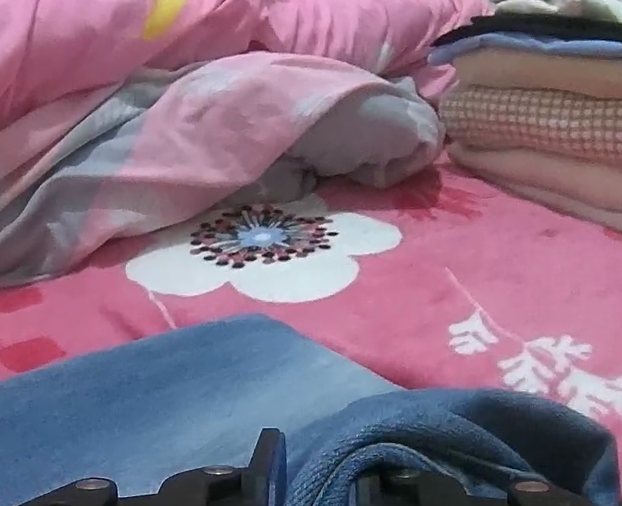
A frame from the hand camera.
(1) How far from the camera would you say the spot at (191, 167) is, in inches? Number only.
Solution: 20.3
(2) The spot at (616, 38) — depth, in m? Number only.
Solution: 0.487
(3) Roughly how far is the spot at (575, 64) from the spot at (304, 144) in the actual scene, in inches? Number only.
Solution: 11.7
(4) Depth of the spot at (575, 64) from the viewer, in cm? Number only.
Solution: 53.2
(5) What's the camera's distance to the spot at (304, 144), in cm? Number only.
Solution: 58.1
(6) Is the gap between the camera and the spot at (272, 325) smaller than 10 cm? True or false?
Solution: false
